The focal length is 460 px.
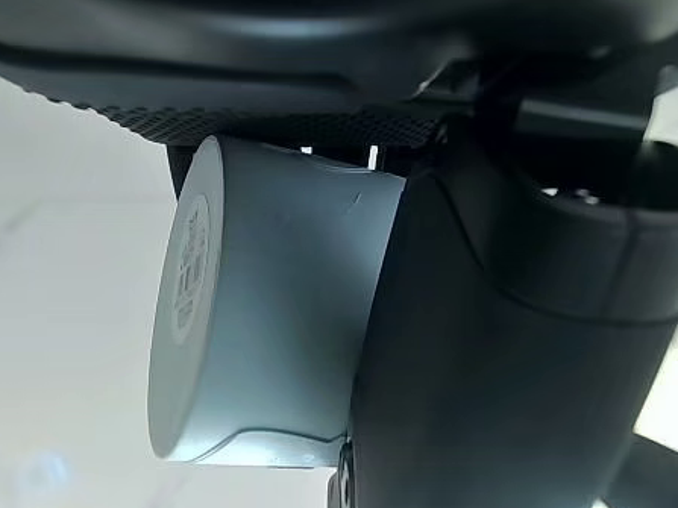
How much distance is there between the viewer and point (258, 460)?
9.3 cm

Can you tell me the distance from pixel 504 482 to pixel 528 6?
63 mm

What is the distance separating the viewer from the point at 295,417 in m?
0.09

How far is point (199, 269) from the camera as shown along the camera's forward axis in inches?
3.65

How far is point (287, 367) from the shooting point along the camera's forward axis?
88 millimetres

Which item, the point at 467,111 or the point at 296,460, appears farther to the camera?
the point at 296,460

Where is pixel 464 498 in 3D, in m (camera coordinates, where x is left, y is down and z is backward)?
(-0.019, 0.037, -0.072)

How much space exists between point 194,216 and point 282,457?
2.12 inches

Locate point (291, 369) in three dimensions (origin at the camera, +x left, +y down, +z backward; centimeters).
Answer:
(0.9, 2.2, -8.8)

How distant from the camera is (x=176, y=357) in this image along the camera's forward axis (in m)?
0.10

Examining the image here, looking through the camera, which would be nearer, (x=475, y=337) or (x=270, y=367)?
(x=475, y=337)

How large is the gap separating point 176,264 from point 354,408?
5.5cm

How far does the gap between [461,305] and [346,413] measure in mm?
40

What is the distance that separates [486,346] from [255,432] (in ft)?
0.16

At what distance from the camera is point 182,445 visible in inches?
3.44

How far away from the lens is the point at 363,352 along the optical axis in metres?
0.09

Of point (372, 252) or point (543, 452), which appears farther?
point (372, 252)

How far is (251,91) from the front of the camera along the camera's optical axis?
0.193ft

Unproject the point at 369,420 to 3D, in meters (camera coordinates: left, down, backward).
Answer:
(-0.005, 0.030, -0.084)

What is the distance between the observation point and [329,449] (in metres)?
0.09

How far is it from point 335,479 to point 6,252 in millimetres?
585
